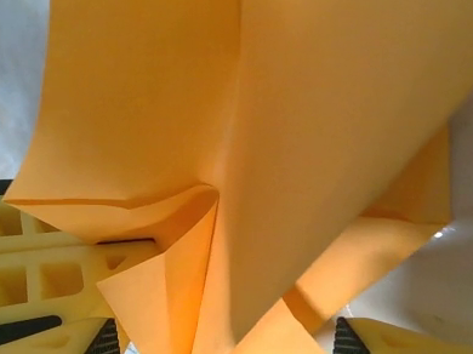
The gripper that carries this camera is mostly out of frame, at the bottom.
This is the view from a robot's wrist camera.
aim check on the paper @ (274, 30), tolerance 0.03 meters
no

